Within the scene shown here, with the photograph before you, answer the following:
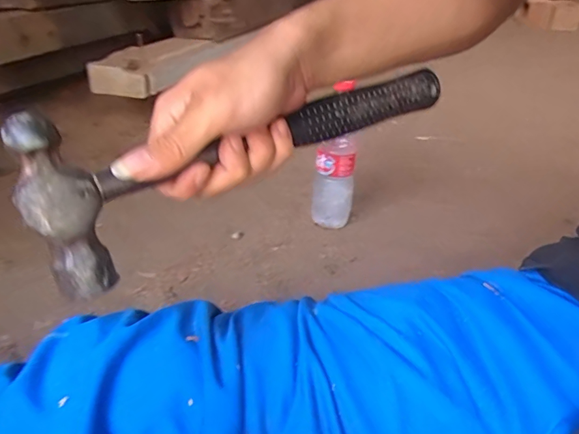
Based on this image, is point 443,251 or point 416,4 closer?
point 416,4

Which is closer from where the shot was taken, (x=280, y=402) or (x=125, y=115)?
(x=280, y=402)

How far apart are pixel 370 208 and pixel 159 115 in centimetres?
56.6

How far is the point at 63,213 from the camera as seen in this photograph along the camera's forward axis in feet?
0.78

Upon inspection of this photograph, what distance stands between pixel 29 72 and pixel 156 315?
2.657 feet

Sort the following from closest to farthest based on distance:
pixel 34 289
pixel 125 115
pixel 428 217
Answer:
1. pixel 34 289
2. pixel 428 217
3. pixel 125 115

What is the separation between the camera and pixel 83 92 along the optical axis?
99.4 cm

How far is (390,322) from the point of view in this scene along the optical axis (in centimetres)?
34.2

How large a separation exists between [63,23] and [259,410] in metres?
0.93

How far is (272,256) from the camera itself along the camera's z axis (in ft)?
2.15

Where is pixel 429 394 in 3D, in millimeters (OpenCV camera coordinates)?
(96, 121, 306)

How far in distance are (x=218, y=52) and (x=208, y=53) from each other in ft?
0.17

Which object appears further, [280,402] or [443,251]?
[443,251]

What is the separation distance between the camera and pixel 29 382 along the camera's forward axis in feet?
1.03

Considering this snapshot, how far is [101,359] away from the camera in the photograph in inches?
12.44

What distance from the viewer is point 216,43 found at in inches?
44.65

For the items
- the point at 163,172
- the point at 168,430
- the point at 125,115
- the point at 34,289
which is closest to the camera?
the point at 163,172

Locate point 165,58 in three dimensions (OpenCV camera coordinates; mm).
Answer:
(-253, -325, 945)

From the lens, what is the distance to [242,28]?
1270mm

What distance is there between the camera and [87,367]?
12.39 inches

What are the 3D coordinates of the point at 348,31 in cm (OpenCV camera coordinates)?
(4.1, -12.8, 31.1)

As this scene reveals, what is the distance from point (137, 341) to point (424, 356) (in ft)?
0.67

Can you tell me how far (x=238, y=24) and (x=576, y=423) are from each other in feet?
3.99
